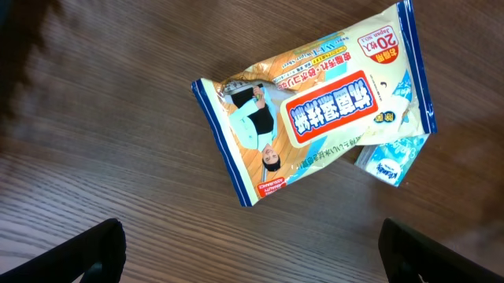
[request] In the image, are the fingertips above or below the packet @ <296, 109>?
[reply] below
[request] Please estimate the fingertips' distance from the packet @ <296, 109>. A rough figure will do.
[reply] 17cm
